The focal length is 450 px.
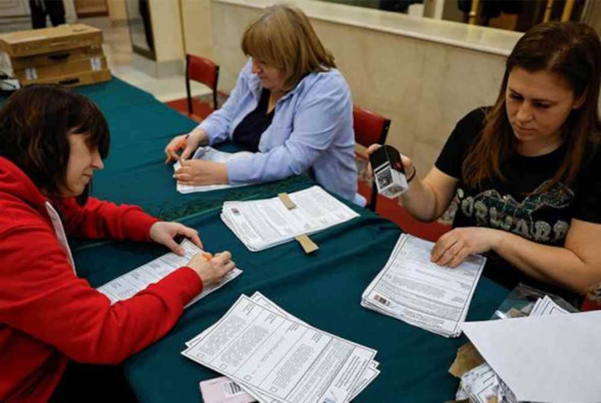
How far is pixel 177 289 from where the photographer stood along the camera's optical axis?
0.93 meters

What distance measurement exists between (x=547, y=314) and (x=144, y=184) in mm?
1224

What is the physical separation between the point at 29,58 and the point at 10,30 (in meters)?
5.37

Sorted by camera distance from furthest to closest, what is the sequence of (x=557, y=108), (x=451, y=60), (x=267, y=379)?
1. (x=451, y=60)
2. (x=557, y=108)
3. (x=267, y=379)

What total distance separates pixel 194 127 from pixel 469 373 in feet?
5.20

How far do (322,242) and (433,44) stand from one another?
194cm

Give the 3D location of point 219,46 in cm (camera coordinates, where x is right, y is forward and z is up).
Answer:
(-81, 454, 155)

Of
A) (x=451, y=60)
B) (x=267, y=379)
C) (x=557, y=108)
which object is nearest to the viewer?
(x=267, y=379)

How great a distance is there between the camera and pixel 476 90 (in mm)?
2541

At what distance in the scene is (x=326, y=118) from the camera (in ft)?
5.27

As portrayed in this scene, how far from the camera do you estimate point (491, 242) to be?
1100 millimetres

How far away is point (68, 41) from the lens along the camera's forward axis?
8.59 feet

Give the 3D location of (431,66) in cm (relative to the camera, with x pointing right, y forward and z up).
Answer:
(79, 272, 81)

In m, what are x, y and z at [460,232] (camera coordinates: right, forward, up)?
(0.39, 1.10, -0.07)

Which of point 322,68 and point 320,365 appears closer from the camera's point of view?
point 320,365

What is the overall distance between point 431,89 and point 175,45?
3.47m

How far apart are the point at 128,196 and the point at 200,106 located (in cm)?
314

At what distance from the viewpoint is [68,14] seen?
25.5ft

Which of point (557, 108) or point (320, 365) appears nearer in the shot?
point (320, 365)

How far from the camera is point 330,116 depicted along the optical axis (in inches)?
63.5

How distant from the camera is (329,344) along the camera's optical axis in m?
0.87

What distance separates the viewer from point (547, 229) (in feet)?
3.84
